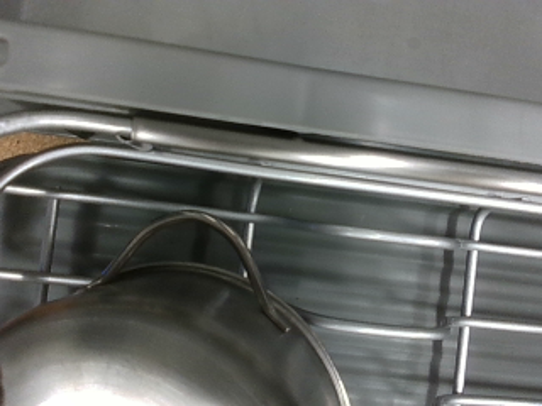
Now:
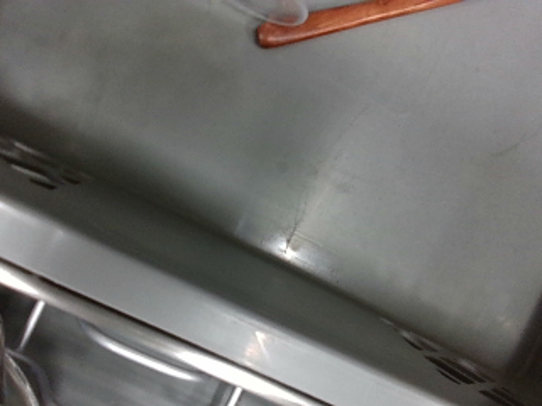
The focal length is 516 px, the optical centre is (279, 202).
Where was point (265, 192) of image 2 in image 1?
[407, 69]
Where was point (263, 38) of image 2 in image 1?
out of view
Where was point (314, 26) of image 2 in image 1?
out of view
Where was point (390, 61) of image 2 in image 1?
out of view
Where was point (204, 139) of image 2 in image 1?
[327, 36]
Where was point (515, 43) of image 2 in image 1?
out of view
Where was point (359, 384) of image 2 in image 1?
out of view
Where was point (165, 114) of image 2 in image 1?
[280, 24]
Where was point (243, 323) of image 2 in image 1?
[536, 117]
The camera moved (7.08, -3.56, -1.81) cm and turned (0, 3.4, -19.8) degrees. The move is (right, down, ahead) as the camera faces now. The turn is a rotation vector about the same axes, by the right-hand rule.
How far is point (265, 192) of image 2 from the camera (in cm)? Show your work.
Same point in image 1: (407, 69)
Lens distortion: small
With the camera's turn undone = (407, 69) rotated by (0, -3.4, 19.8) degrees = (412, 116)
Shift in x = 412 - 265 = 147 px
Pixels from centre = 412 - 279 = 133 px
Depth = (focal length × move right - pixels from centre × move ahead) / shift = (516 × 7.08 - 133 × (-1.81)) / 147 = (3653.28 - (-240.73)) / 147 = 3894.01 / 147 = 26.5 cm
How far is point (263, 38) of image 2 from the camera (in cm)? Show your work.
Same point in image 1: out of view, so can't triangulate
Estimated depth ≈ 25.7 cm
